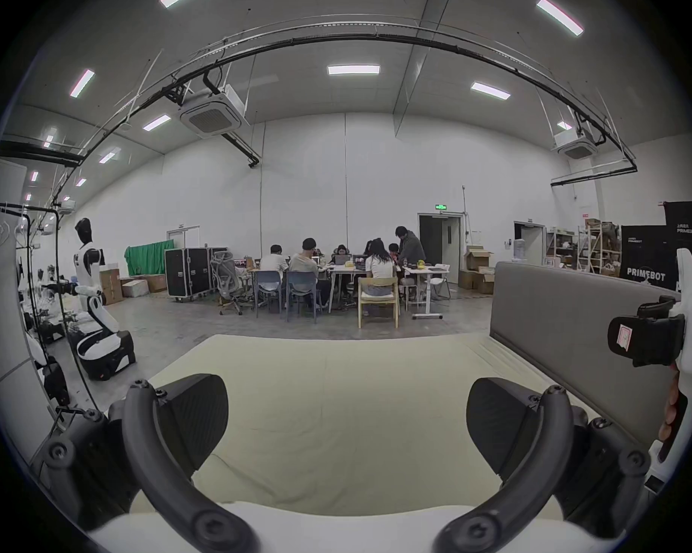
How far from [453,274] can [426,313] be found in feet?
13.541

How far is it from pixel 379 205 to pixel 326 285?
11.301 feet

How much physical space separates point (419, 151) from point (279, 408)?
7.062 m

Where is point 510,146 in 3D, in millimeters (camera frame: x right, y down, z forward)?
(6052, -4824, 5392)

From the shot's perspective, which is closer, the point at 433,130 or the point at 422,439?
the point at 422,439

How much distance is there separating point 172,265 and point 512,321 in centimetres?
596.5

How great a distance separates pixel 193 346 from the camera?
2151mm

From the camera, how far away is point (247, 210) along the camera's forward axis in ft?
19.553

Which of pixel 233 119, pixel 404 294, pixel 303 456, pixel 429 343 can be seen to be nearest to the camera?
pixel 303 456

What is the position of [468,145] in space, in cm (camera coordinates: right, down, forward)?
(406.7, -436.6, 552.6)

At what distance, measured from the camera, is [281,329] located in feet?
9.581

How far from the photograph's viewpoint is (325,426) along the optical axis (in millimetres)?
614

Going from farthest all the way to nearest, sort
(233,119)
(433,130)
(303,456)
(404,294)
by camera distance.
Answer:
(433,130), (404,294), (233,119), (303,456)

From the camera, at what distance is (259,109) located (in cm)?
480.0

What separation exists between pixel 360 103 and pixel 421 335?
6443 mm

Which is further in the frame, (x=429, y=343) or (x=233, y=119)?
(x=233, y=119)

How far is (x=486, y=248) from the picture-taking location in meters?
5.985

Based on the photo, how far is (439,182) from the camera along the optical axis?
5749 millimetres

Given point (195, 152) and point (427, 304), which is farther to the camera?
point (195, 152)

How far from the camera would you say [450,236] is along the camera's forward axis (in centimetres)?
642.5

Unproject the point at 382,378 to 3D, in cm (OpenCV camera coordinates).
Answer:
(16.6, 46.8, 90.5)

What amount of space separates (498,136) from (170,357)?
10316 millimetres

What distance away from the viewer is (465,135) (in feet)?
17.950
